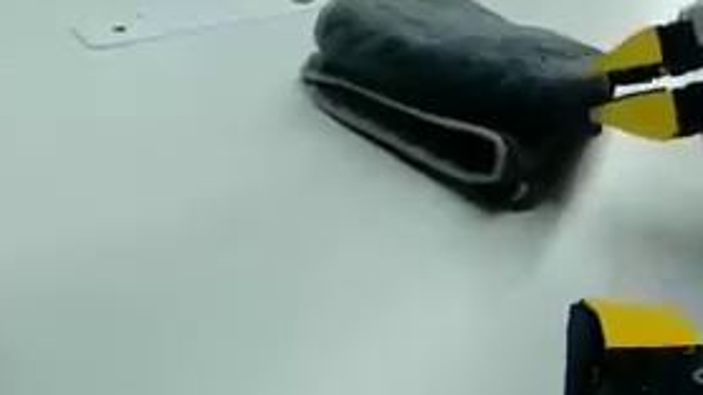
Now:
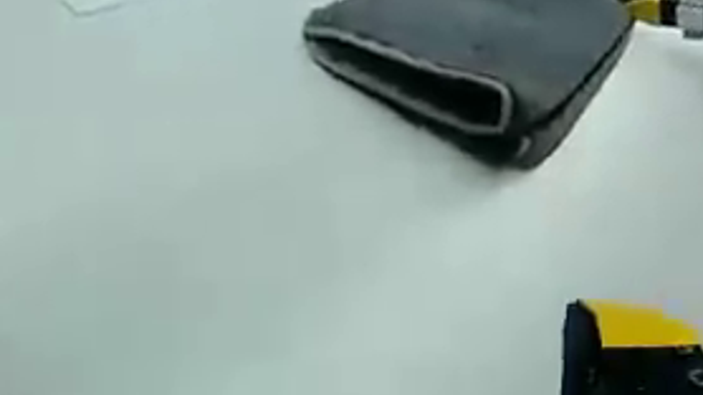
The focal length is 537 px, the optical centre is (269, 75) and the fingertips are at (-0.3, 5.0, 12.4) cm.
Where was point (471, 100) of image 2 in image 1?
[467, 149]
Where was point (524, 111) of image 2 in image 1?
[519, 159]
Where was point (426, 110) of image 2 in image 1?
[423, 157]
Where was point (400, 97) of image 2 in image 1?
[399, 143]
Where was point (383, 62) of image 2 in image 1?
[382, 108]
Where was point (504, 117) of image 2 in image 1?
[499, 167]
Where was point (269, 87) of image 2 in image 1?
[269, 126]
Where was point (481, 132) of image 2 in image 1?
[477, 181]
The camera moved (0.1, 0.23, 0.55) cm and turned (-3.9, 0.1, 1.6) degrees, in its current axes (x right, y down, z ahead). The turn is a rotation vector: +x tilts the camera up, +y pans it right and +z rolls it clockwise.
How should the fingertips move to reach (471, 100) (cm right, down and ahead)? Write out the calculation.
In image 1: (467, 149)
Lens distortion: small
Without the rotation = (467, 149) rotated by (3.9, -0.1, -1.6) degrees = (466, 107)
Disparity in y = 107 - 100 = 7 px, too small to triangulate
Depth by eye ≈ 26.3 cm
Right of the camera ≈ 10.5 cm
Down from the camera ≈ 1.3 cm
Offset = (right, down, depth) - fingertips = (10.5, 1.3, 26.3) - (-0.3, 5.0, 12.4) = (10.8, -3.7, 13.9) cm
Between the fingers? no
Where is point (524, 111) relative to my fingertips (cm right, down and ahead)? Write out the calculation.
In image 1: (519, 159)
Lens distortion: too large to triangulate
Depth by eye ≈ 24.6 cm
Right of the camera ≈ 12.8 cm
Down from the camera ≈ 1.8 cm
Offset = (right, down, depth) - fingertips = (12.8, 1.8, 24.6) - (-0.3, 5.0, 12.4) = (13.1, -3.2, 12.2) cm
Between the fingers? no
